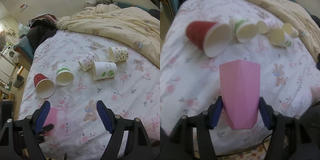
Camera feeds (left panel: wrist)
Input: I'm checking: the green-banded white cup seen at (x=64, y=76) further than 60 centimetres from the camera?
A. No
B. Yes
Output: A. No
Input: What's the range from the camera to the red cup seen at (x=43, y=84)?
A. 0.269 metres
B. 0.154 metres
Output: A. 0.269 metres
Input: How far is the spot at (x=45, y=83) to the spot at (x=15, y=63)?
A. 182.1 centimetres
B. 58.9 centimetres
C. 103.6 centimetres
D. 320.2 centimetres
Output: C. 103.6 centimetres
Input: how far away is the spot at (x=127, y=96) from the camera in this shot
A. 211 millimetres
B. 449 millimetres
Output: A. 211 millimetres
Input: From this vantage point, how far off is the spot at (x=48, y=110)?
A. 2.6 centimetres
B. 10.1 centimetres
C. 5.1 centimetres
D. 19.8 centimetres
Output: B. 10.1 centimetres
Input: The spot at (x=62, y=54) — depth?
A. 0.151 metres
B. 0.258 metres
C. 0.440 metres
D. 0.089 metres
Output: C. 0.440 metres
